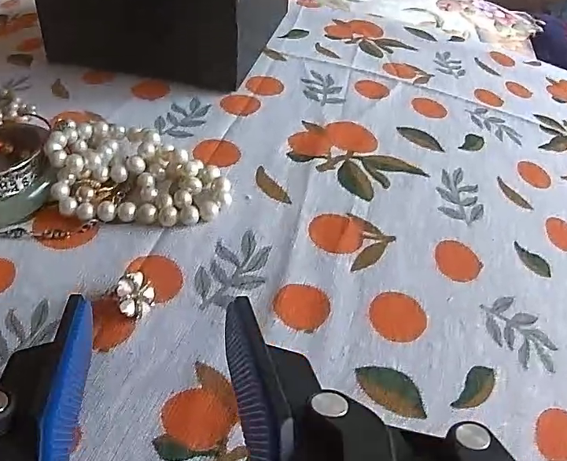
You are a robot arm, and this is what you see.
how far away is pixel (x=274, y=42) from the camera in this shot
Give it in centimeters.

29.9

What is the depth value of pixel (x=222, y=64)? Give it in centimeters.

24.0

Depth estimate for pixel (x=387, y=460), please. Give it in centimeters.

7.0

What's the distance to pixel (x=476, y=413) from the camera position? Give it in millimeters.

144

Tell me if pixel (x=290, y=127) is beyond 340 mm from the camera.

no

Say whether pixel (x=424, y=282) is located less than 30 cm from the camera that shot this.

yes

